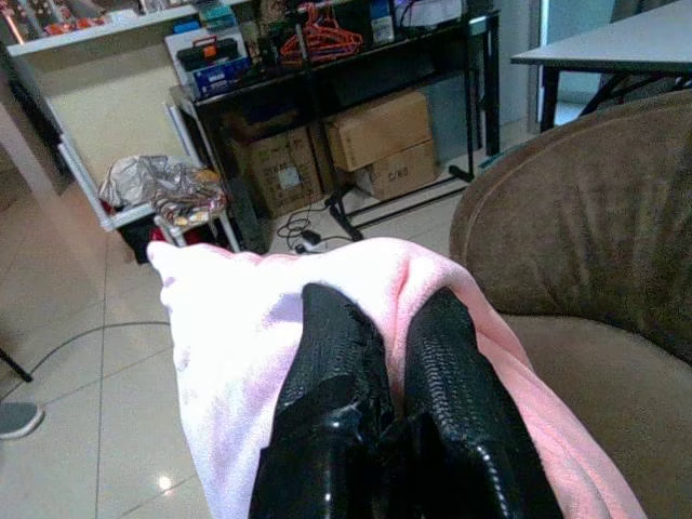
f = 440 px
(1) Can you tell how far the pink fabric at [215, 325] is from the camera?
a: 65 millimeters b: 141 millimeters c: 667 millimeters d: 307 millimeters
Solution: b
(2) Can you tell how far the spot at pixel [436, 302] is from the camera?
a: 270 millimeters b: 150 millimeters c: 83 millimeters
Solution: c
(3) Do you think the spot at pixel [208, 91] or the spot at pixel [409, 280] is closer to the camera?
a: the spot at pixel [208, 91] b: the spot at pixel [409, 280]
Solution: b
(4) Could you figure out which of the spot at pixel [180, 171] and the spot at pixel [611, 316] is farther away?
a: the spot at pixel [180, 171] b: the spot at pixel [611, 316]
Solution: a
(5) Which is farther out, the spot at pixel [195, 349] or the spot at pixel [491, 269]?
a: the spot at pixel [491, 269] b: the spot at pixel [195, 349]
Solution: a
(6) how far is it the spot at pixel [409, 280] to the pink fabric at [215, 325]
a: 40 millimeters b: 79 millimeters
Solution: b
